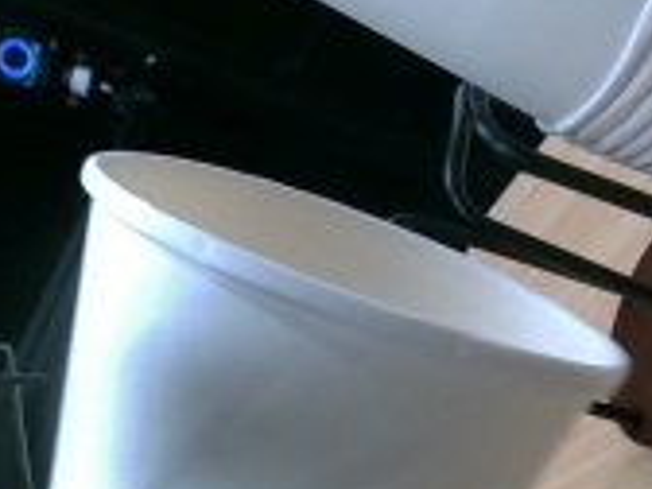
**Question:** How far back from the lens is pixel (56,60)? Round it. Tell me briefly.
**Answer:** Close to 156 centimeters.

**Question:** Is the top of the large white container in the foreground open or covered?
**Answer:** The top of the white container is open.

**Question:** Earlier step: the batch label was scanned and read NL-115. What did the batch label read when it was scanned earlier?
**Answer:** The batch label read NL-115.

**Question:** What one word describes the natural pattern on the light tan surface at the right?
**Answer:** Woodgrain

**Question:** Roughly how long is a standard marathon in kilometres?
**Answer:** About 42 kilometres

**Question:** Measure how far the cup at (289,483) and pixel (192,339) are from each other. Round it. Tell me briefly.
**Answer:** About 2 centimeters.

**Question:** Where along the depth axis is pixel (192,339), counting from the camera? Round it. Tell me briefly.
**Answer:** Somewhere near 9 centimeters.

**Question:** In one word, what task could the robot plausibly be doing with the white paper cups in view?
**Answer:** Stacking

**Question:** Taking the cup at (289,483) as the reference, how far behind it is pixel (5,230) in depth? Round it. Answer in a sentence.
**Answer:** Pixel (5,230) sits 157 centimeters further back.

